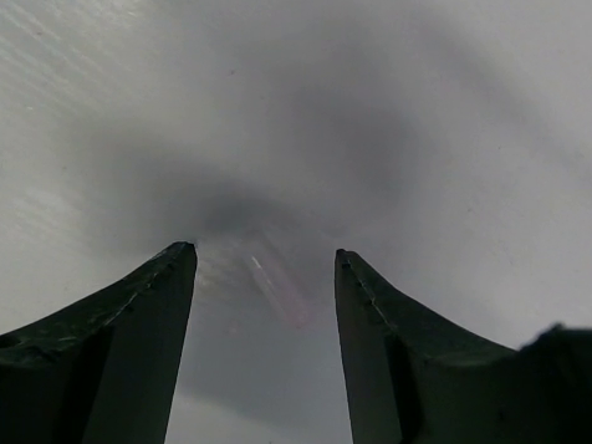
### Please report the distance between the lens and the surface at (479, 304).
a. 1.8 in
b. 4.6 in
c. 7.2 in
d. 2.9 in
c

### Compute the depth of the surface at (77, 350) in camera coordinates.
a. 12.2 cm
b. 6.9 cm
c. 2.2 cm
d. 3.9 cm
b

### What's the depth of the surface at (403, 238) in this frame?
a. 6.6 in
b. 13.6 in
a

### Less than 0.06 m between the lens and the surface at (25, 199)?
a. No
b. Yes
a

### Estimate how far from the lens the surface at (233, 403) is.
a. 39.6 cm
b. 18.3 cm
b

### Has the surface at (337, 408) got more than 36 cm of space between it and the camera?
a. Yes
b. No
b

